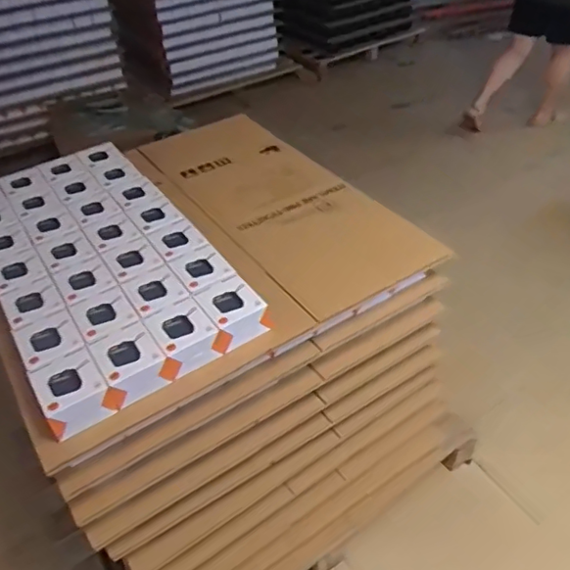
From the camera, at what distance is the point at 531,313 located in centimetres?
189.5

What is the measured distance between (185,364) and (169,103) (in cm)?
213.2

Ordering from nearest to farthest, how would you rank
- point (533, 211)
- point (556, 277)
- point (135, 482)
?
1. point (135, 482)
2. point (556, 277)
3. point (533, 211)

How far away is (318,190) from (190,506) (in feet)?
2.438

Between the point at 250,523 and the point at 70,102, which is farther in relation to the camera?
the point at 70,102

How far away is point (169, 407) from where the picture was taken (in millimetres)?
917

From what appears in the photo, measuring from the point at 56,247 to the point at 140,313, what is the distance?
275 millimetres

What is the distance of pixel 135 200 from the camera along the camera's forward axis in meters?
1.190

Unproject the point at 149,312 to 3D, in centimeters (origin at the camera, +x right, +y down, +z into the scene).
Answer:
(-23.0, 4.7, 95.1)

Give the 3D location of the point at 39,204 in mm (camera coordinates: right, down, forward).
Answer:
(-533, -175, 1215)

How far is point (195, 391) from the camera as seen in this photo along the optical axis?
934 millimetres

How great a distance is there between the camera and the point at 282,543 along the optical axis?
124.6 centimetres

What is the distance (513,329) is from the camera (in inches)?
73.81

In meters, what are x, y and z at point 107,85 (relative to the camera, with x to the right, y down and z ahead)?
(-0.839, -0.941, 2.644)

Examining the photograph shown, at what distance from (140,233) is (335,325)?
424 mm

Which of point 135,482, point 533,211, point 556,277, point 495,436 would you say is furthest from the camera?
point 533,211

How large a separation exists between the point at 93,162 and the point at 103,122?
1413 millimetres

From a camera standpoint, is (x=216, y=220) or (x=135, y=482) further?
(x=216, y=220)

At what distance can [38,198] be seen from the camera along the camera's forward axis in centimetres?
121.9

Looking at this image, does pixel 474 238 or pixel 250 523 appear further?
pixel 474 238

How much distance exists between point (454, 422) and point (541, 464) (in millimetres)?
350

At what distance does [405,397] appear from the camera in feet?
4.320

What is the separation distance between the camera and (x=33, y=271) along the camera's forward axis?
1023 millimetres
